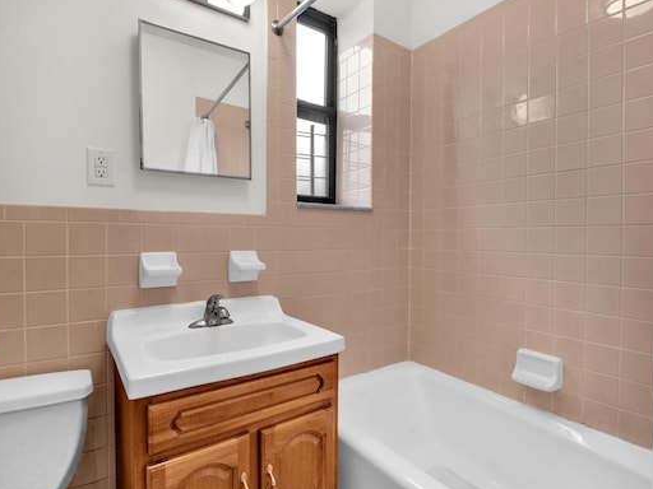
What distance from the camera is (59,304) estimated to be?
3.64ft

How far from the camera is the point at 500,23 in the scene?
1.64 meters

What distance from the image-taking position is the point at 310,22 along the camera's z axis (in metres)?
1.92

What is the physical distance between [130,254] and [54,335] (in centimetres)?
33

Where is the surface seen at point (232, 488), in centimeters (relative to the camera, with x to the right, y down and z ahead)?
(-26, 66, 98)

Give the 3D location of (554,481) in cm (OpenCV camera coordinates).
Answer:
(84, 88, 138)

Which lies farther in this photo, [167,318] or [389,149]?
[389,149]

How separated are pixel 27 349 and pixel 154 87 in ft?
3.08

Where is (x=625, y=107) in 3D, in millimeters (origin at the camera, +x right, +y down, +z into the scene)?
(1025, -471, 1297)

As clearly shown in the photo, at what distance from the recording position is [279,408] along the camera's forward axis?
1058 millimetres

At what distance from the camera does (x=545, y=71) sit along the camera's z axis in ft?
4.90

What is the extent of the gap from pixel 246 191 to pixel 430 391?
1.34 m

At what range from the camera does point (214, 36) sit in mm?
1394

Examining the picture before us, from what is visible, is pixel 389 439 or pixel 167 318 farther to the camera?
pixel 389 439

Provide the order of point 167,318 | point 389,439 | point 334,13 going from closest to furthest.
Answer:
point 167,318
point 389,439
point 334,13

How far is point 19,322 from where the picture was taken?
1.05 m

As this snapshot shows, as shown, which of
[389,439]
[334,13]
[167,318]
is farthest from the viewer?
[334,13]

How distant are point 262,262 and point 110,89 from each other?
81 centimetres

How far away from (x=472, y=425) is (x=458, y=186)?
44.0 inches

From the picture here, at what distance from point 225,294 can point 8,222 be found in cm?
72

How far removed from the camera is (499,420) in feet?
5.20

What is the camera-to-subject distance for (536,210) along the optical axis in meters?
1.53
